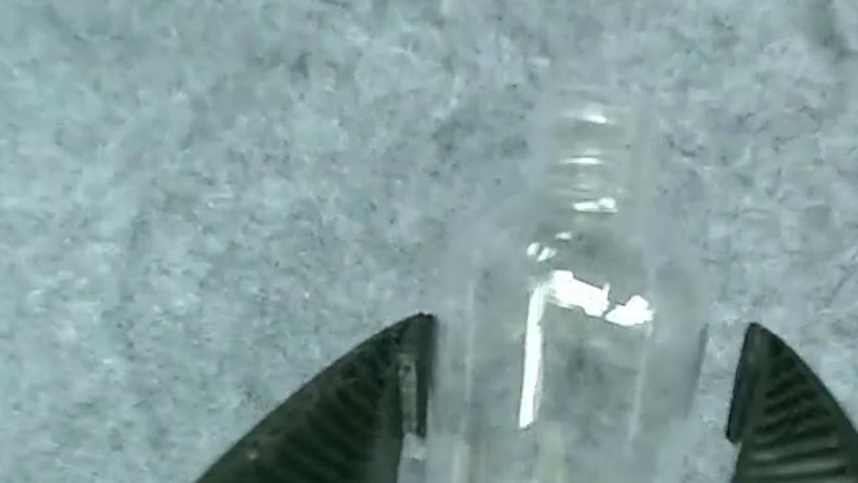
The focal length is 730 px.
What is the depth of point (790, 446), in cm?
9.4
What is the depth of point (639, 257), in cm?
13.5
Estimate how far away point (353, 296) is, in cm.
13.9
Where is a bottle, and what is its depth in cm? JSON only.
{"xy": [576, 316], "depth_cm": 13.1}
